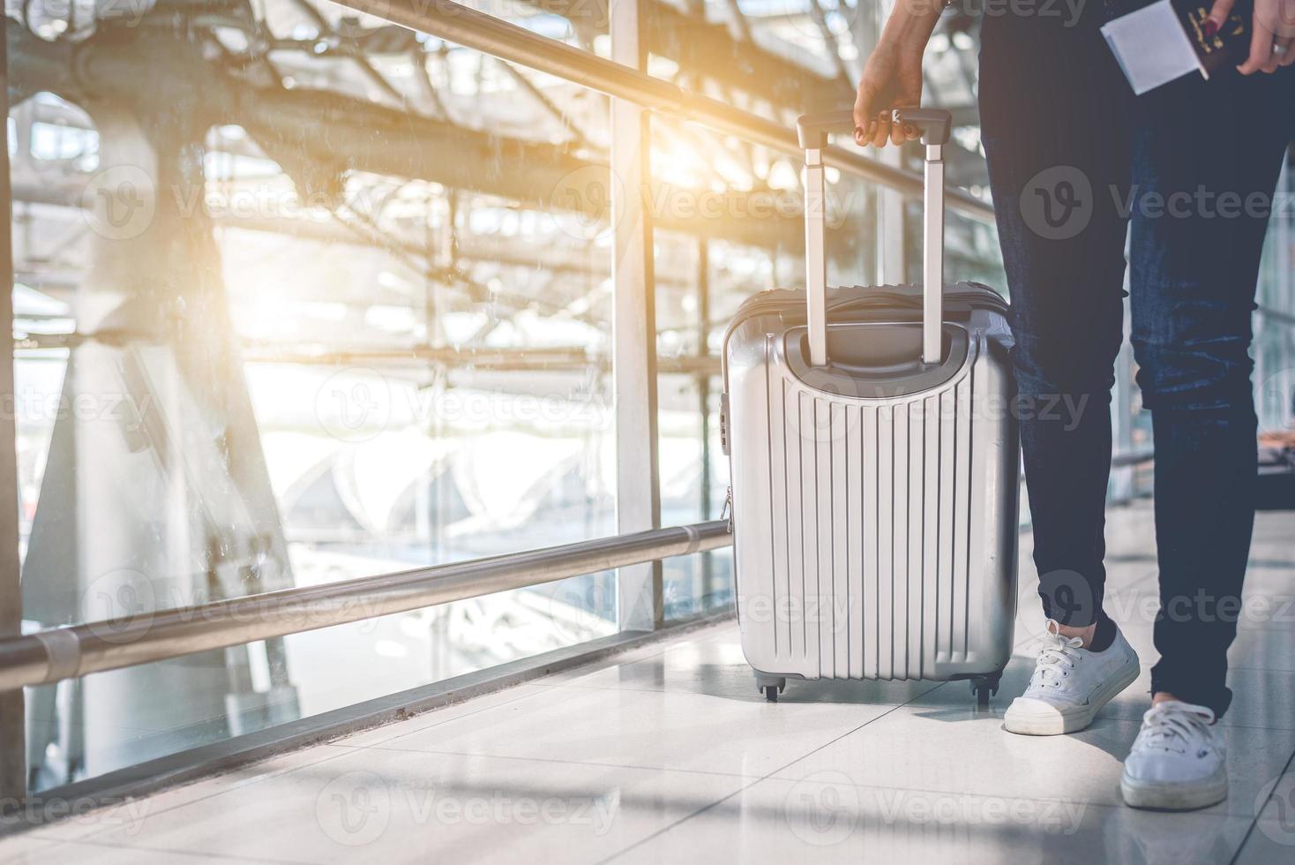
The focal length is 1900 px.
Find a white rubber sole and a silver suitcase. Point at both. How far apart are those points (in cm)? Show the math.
White rubber sole: at (1070, 712), depth ≈ 245.1 cm
Silver suitcase: at (872, 466), depth ≈ 256.3 cm
Difference across the image ≈ 39.8 cm
Depth difference = 256.3 - 245.1 = 11.2 cm
Straight-line distance = sqrt(difference across the image^2 + depth difference^2) = sqrt(39.8^2 + 11.2^2) = 41.3 cm
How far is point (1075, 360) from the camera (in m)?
2.497
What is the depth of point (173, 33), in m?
2.974
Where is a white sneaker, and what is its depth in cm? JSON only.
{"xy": [1070, 685], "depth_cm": 247.6}
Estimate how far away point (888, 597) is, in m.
2.583
